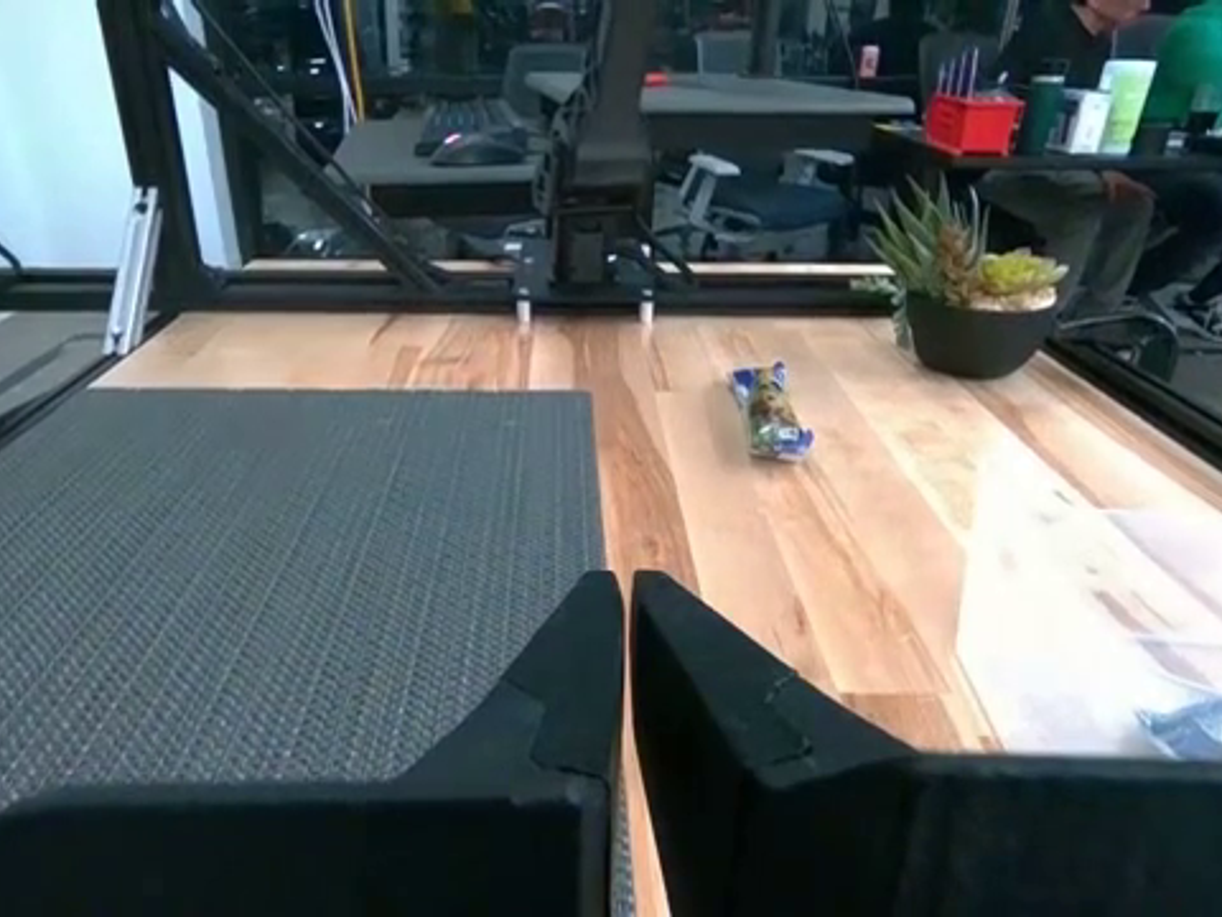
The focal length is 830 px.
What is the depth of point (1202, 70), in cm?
235.5
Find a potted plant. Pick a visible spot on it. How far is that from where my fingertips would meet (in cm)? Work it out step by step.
Where the fingertips would meet: pixel (617, 603), depth ≈ 10.9 cm
Potted plant: pixel (973, 296), depth ≈ 58.0 cm
Ahead = object depth - fingertip depth = 58.0 - 10.9 = 47.1 cm
Right of the fingertips ≈ 29.7 cm
Down from the fingertips ≈ -13.5 cm
Total distance = sqrt(ahead^2 + right^2 + down^2) = sqrt(47.1^2 + 29.7^2 + (-13.5)^2) = 57.3 cm
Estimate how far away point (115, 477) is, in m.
0.46
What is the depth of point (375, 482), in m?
0.46
